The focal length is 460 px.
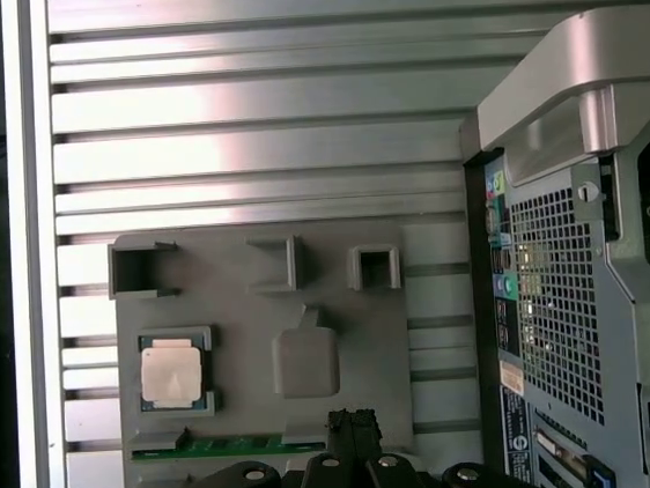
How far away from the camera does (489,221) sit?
12.73 inches

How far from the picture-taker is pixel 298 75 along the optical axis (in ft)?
1.171

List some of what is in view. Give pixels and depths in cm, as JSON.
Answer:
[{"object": "fixture", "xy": [382, 315], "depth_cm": 34.4}, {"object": "green memory stick", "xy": [243, 442], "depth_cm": 32.9}]

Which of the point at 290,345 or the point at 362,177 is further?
the point at 362,177

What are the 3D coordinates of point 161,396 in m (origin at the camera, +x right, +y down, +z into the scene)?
(-0.117, 0.109, 0.326)

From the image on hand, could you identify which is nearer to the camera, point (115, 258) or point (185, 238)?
point (115, 258)

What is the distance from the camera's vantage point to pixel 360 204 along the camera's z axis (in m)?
0.353

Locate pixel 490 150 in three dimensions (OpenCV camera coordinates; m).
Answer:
(0.108, -0.061, 0.299)

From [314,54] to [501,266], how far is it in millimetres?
212

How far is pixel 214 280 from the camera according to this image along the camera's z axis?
0.345m

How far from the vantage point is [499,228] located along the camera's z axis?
31.3 centimetres

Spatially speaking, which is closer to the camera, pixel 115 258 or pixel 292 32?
pixel 115 258

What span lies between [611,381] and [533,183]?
0.371 feet

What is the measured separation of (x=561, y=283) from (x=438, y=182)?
140mm

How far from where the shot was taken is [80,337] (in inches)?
13.85

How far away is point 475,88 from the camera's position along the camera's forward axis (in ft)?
1.165

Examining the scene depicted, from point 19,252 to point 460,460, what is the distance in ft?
1.232

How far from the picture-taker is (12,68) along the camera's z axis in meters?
0.359
